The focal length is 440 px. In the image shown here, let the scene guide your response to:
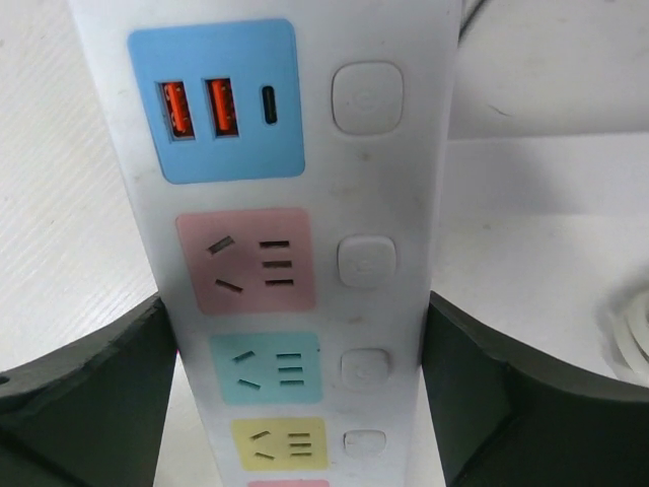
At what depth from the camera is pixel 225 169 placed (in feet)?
0.33

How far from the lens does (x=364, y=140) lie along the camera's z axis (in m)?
0.10

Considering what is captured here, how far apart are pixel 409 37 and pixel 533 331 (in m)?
0.20

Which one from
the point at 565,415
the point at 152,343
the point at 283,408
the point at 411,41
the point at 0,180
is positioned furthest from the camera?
the point at 0,180

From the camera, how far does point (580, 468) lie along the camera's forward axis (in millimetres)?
64

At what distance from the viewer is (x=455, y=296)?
9.29 inches

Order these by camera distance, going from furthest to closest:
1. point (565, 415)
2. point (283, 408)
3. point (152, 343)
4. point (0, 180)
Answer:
point (0, 180) → point (283, 408) → point (152, 343) → point (565, 415)

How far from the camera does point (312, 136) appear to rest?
0.318 feet

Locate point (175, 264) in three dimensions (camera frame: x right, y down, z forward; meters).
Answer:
(-0.040, 0.006, 0.115)

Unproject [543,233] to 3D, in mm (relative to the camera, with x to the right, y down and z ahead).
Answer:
(109, -5, 224)

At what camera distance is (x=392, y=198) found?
106 millimetres

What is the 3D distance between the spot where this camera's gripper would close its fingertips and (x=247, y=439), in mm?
56

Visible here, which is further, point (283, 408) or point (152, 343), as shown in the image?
point (283, 408)

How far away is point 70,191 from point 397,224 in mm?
218

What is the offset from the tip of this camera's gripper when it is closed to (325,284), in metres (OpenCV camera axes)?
(0.008, -0.008, -0.031)

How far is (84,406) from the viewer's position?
0.256 feet

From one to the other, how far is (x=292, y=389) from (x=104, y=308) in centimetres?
17.3

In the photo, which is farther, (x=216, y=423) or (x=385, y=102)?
(x=216, y=423)

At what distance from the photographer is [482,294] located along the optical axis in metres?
0.23

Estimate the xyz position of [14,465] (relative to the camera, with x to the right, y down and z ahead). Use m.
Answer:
(-0.044, 0.032, 0.060)

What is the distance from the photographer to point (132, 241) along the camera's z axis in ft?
0.82

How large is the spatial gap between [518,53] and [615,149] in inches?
2.70

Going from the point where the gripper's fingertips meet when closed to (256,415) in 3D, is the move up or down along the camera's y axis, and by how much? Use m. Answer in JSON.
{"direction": "down", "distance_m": 0.040}

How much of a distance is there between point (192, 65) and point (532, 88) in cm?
17.9

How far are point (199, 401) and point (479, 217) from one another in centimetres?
15.9

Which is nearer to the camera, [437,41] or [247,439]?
[437,41]

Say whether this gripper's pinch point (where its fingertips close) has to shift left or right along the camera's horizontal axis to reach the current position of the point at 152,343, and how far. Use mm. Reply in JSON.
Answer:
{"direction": "left", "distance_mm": 38}
